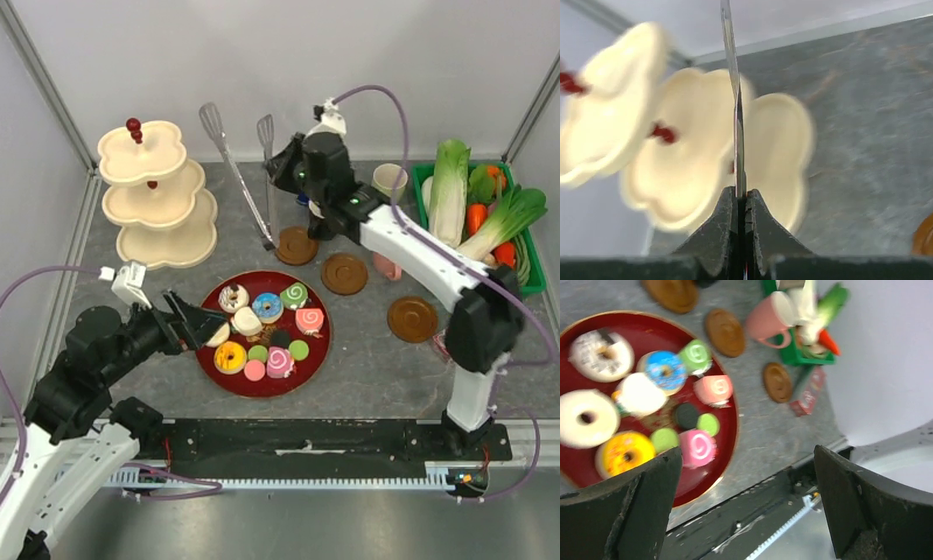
[INFO] camera range to the point at (846,210): 41.4 cm
[INFO] estimated depth of the point at (700,29): 65.3 cm
[INFO] estimated depth of the point at (859,235): 39.4 cm
[INFO] the point at (901,176) distance to camera: 38.6 cm
[INFO] the point at (898,203) vs the point at (806,147) farther: The point at (806,147)
[INFO] distance from camera to the point at (575,222): 60.5 cm
[INFO] range the point at (700,29) to the point at (806,147): 34.0 cm
[INFO] direct distance the point at (859,235)–the point at (898,203): 6.0 cm
